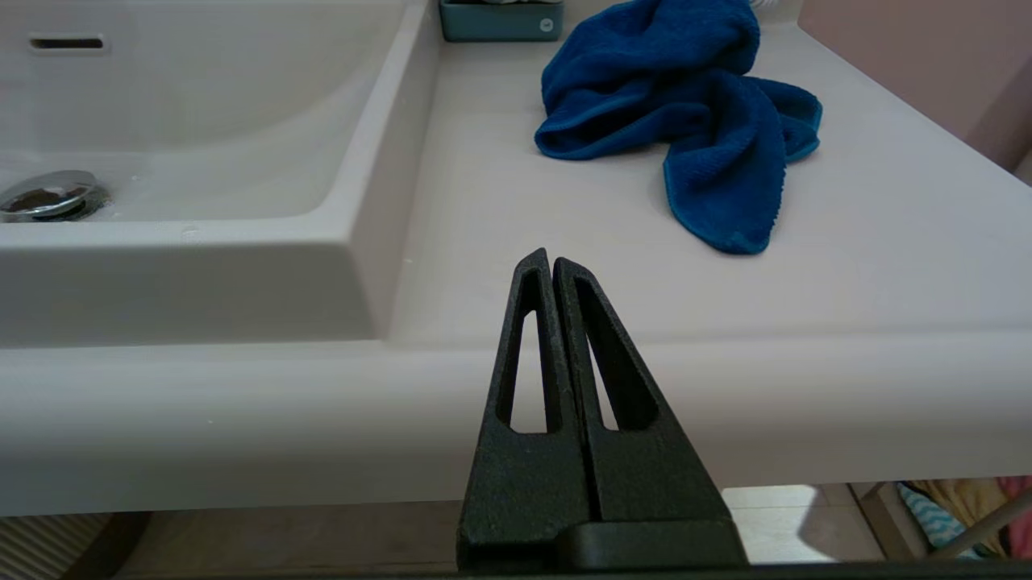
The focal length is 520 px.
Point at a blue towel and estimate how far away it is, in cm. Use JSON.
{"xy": [684, 105], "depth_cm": 33.4}
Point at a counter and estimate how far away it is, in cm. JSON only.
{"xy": [564, 202], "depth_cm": 31.1}
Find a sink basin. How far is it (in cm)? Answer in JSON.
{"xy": [210, 113], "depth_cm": 45.4}
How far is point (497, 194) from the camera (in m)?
0.317
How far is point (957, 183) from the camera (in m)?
0.317
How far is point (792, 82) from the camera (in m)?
0.436
